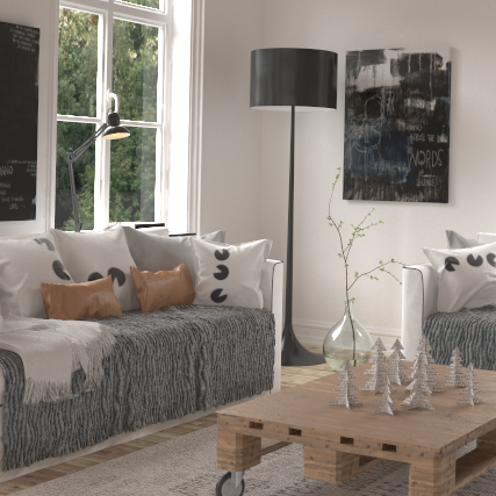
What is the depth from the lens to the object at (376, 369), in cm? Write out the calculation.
Opposite edges: (380, 338), (366, 390)
Actual span parallel to the image plane ≈ 19.4 cm
Span in pixels = sqrt((380 - 366)^2 + (390 - 338)^2) = 54 px
Focal length ≈ 1030 px
Distance from the camera = focal length * actual span / span in pixels = 1030 * 19.4 / 54 = 370.0 cm
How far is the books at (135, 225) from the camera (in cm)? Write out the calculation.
Opposite edges: (107, 225), (165, 226)
Actual span parallel to the image plane ≈ 31.8 cm
Span in pixels = sqrt((165 - 107)^2 + (226 - 225)^2) = 58 px
Distance from the camera = focal length * actual span / span in pixels = 1030 * 31.8 / 58 = 564.7 cm
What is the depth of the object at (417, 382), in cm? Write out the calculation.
Opposite edges: (423, 352), (404, 406)
Actual span parallel to the image plane ≈ 18.9 cm
Span in pixels = sqrt((423 - 404)^2 + (406 - 352)^2) = 57 px
Distance from the camera = focal length * actual span / span in pixels = 1030 * 18.9 / 57 = 341.5 cm
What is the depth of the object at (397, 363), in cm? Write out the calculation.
Opposite edges: (394, 340), (404, 387)
Actual span parallel to the image plane ≈ 17.8 cm
Span in pixels = sqrt((404 - 394)^2 + (387 - 340)^2) = 48 px
Distance from the camera = focal length * actual span / span in pixels = 1030 * 17.8 / 48 = 382.0 cm
